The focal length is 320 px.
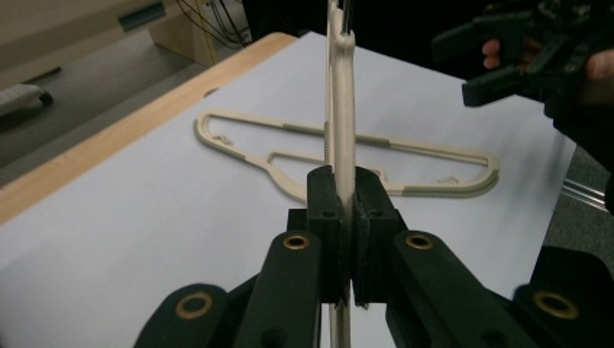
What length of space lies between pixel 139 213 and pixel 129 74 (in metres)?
1.67

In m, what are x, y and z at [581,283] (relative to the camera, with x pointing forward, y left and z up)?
(0.383, -0.337, -0.134)

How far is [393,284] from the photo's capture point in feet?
0.24

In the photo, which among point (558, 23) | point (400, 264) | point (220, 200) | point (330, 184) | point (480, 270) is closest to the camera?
point (400, 264)

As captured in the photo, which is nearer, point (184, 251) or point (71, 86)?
point (184, 251)

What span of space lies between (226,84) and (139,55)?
167.5 cm

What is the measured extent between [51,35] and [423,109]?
4.483 feet

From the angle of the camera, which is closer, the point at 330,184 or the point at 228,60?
the point at 330,184

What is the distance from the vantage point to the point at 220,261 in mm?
323

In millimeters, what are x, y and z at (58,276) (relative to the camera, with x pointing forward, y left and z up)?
(320, 256, -105)

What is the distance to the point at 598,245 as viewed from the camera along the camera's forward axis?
0.95 m

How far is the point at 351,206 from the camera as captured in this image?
0.289 ft

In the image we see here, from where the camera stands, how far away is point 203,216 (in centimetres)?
36.1

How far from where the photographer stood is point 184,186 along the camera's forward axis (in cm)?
39.1

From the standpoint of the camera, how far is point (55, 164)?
0.46 meters

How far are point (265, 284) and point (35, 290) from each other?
378 millimetres

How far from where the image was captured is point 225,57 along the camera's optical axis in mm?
1741

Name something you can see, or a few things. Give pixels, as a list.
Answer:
- flat-lying hanger (380,142)
